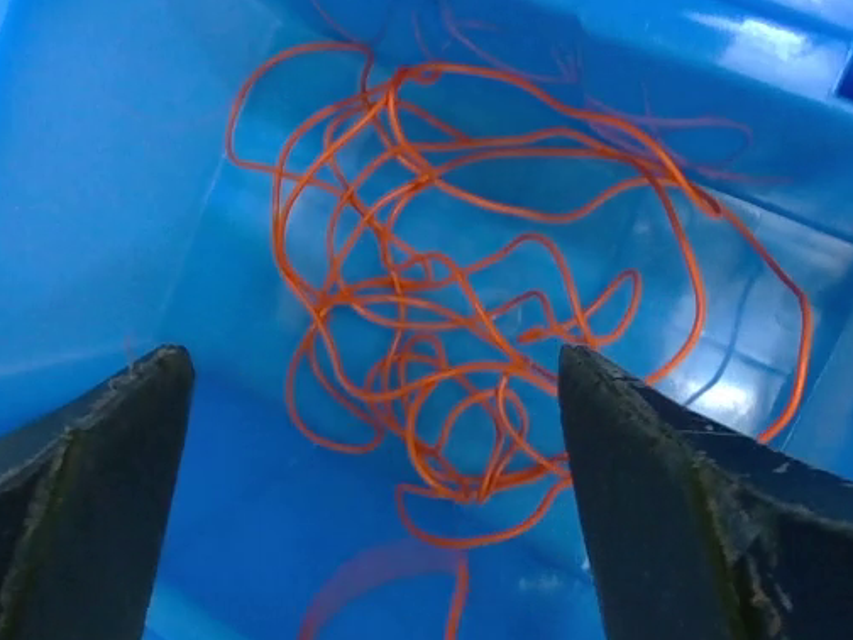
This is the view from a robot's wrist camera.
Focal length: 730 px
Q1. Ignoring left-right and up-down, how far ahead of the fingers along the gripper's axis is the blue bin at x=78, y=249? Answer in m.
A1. 0.056 meters

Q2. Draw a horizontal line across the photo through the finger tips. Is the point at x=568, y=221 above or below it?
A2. above

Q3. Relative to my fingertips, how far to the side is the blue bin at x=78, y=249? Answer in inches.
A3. left: 3.3 inches

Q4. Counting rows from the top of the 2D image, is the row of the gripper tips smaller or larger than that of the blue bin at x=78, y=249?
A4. larger

